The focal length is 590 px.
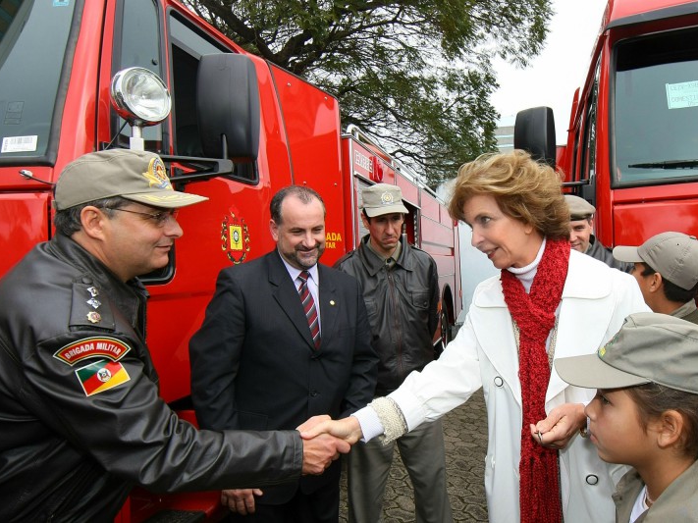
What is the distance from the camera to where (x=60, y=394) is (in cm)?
154

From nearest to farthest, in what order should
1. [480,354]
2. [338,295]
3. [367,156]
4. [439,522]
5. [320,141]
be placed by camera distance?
1. [480,354]
2. [338,295]
3. [439,522]
4. [320,141]
5. [367,156]

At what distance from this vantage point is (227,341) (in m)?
2.44

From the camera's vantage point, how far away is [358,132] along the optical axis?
5238 millimetres

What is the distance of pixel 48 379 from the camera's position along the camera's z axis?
1.54 metres

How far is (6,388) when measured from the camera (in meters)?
1.54

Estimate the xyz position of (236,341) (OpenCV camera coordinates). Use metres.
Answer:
(-0.47, 0.33, 2.47)

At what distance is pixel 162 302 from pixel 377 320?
1.41 metres

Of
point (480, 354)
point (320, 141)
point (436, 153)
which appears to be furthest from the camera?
point (436, 153)

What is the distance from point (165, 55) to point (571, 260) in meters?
1.92

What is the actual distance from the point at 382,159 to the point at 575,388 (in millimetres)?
4194

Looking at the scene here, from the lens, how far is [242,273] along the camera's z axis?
257cm

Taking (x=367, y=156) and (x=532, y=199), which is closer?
(x=532, y=199)

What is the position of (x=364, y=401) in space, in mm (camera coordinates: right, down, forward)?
(74, 662, 2800)

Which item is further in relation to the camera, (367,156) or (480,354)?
(367,156)

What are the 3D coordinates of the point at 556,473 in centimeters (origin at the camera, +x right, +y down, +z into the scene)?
(74, 76, 212)

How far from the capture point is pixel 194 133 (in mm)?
3495

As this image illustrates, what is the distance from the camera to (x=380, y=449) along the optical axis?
3374 mm

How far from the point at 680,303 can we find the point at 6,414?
2.69 m

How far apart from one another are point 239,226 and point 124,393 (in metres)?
1.43

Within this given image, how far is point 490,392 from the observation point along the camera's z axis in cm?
227

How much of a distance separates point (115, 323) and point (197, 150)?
194 cm

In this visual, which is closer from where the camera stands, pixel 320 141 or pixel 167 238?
pixel 167 238
